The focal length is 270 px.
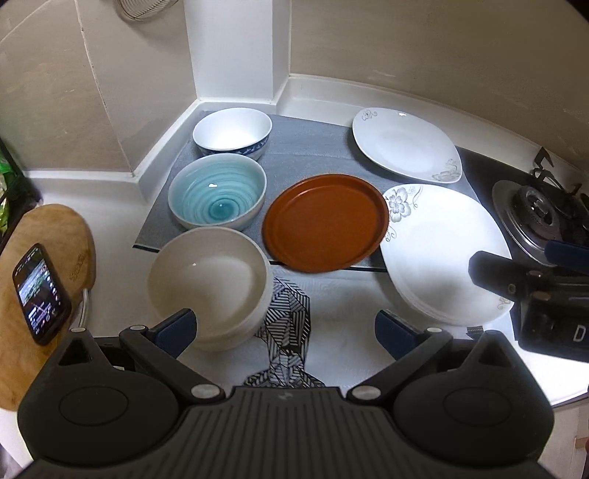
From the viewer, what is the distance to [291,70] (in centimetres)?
49.1

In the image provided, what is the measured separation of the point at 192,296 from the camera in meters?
0.27

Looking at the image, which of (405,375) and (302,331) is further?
(302,331)

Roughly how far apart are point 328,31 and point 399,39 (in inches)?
5.70

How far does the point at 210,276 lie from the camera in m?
0.29

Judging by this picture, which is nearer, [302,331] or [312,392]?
[312,392]

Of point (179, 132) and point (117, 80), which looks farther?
point (179, 132)

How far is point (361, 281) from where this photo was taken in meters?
0.30

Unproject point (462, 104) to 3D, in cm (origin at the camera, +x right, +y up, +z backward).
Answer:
(39.9, 33.3, -47.2)

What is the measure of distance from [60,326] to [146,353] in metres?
0.30

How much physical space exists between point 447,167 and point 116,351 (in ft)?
1.65

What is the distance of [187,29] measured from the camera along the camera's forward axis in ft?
1.07

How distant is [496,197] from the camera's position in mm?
390

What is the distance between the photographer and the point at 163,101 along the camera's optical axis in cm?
35.6

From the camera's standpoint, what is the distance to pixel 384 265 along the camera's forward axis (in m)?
0.31

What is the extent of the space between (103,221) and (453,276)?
499mm

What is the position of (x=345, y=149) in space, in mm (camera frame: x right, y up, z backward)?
(95, 168, -440)

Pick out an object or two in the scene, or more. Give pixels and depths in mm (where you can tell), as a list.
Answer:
- wooden board (66, 244): 311 mm
- smaller white plate (405, 149): 442 mm
- gas burner (538, 217)
- brown plate (326, 223): 325 mm
- large white floral plate (442, 254): 303 mm
- phone (41, 293)
